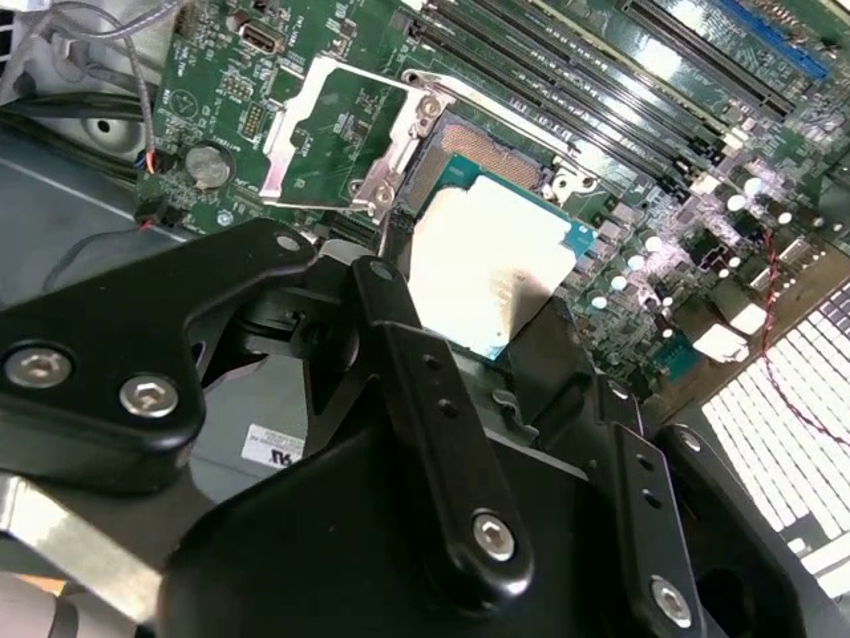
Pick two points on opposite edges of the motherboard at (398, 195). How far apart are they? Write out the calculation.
Physical size ≈ 33.6 cm
Opposite edges: (138, 195), (834, 195)
Size in the image = 834 − 138 = 696 px
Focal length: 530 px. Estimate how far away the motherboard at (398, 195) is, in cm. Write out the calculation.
Distance from the camera = focal length × physical size ÷ size in the image = 530 × 33.6 ÷ 696 = 25.6 cm
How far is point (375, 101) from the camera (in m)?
0.23
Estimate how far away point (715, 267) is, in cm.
26.5
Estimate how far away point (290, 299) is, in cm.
10.3
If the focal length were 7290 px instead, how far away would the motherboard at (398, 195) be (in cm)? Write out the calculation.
Distance from the camera = focal length × physical size ÷ size in the image = 7290 × 33.6 ÷ 696 = 351.9 cm
